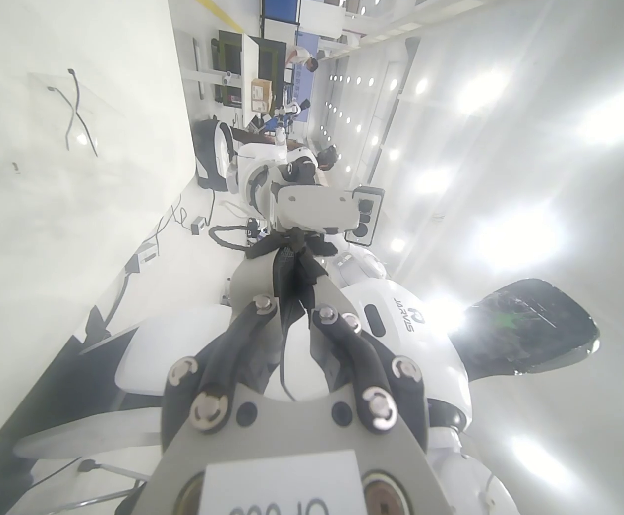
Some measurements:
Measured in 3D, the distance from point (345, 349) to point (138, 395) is 49 cm.
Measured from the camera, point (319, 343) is 9 cm away.
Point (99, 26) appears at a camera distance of 31 cm.
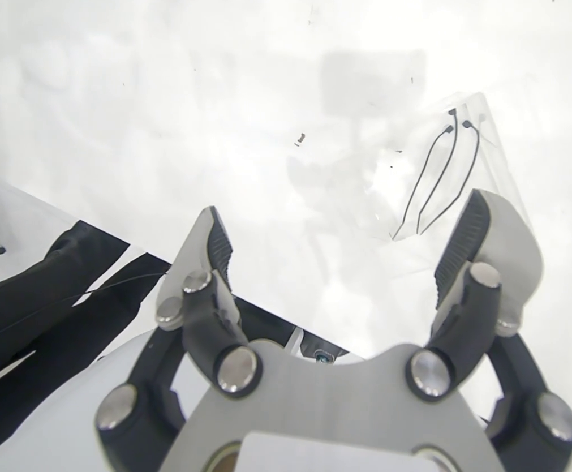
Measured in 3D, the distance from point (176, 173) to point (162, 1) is 14 cm.
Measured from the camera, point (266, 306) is 31 cm away.
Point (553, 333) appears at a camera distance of 18 cm.
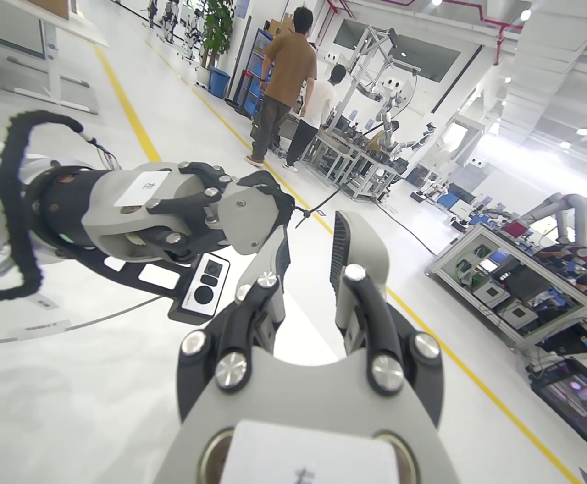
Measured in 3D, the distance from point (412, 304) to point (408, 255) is 112 cm.
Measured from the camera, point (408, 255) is 308 cm away.
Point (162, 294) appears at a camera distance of 19 cm.
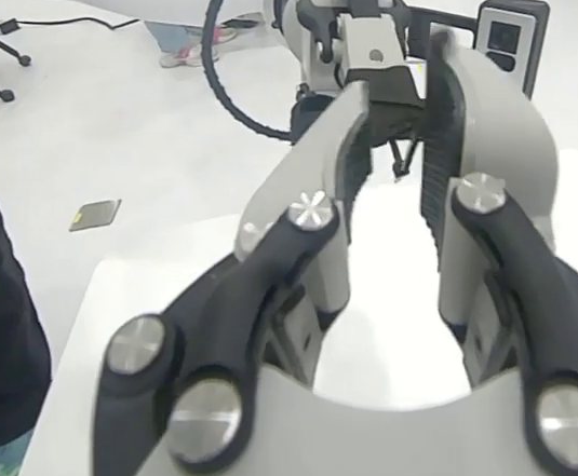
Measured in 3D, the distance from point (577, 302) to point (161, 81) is 255 cm.
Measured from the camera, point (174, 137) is 202 cm away.
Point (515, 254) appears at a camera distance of 7 cm.
